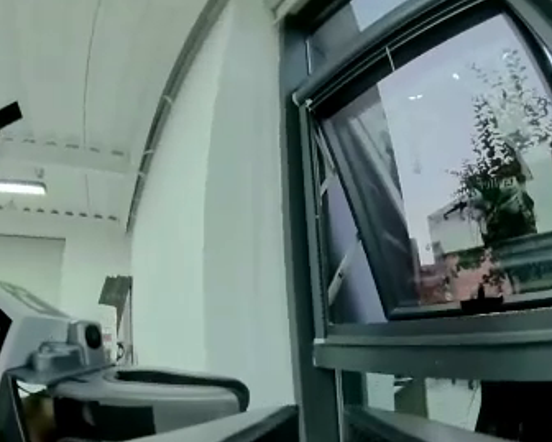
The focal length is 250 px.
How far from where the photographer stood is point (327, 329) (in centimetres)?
56.5

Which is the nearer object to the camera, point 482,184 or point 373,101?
point 482,184

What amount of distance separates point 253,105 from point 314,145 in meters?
0.24

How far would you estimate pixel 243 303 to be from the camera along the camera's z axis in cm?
56.7

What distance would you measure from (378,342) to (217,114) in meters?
0.72

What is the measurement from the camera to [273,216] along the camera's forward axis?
28.07 inches

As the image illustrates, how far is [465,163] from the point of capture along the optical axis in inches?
16.32

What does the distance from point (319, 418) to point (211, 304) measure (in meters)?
0.42

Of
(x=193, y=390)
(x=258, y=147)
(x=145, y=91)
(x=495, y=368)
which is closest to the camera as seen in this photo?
(x=193, y=390)

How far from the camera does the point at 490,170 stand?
14.64 inches

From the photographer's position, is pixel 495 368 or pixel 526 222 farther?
pixel 526 222

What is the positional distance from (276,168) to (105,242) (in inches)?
154.74

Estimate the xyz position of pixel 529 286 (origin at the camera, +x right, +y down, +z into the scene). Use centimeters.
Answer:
(41.0, 8.2, 27.1)

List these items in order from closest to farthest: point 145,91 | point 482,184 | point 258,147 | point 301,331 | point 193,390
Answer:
point 193,390 → point 482,184 → point 301,331 → point 258,147 → point 145,91

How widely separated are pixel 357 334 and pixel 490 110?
0.55 metres

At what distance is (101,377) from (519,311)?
518mm

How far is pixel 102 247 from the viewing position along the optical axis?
358.3 centimetres

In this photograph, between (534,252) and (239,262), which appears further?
(239,262)

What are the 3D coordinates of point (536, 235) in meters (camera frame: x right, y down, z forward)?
(0.419, -0.004, 0.280)

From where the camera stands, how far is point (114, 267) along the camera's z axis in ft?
11.64

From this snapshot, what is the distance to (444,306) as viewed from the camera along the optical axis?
0.39 meters

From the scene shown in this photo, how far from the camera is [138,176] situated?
266.4 cm

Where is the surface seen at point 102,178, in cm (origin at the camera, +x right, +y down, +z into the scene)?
(-198.1, -56.6, 270.7)
